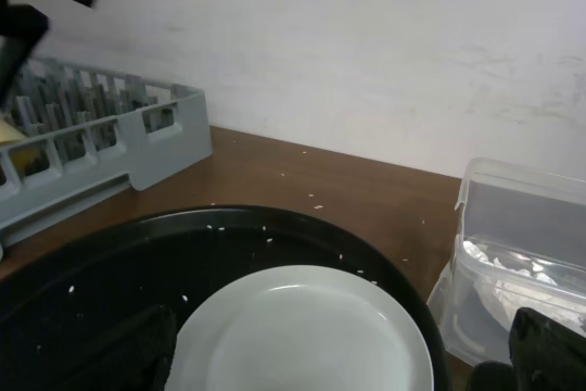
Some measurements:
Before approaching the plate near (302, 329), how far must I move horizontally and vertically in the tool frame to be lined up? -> 3.3 cm left and 15.1 cm down.
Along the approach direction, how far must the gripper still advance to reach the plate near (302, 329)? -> About 14.6 cm.
